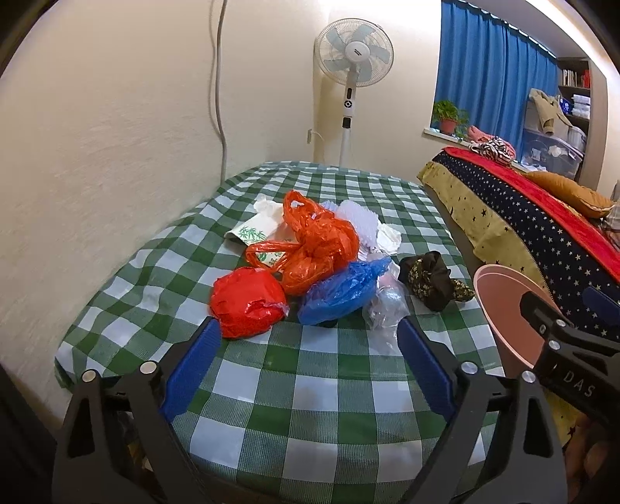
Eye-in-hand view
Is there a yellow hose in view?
No

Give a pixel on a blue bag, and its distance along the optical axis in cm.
x=341, y=289, 17.6 centimeters

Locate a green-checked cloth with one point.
x=310, y=387

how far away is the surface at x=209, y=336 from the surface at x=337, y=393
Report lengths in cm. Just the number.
11.3

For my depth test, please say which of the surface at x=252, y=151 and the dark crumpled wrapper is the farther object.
surface at x=252, y=151

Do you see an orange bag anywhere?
Yes

